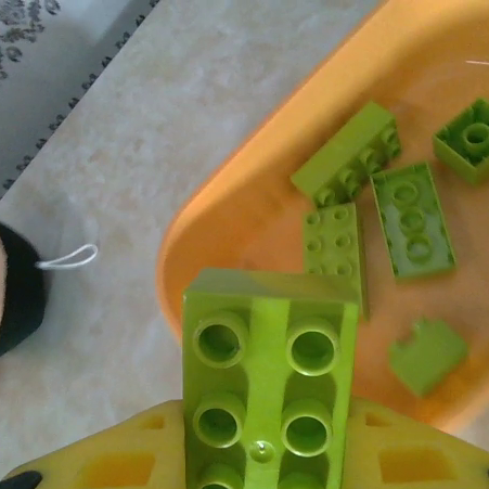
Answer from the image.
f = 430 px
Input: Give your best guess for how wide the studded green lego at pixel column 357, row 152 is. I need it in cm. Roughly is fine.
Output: 3 cm
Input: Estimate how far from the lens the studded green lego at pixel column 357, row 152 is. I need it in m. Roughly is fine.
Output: 0.23 m
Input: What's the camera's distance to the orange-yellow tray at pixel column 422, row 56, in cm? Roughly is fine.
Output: 25 cm
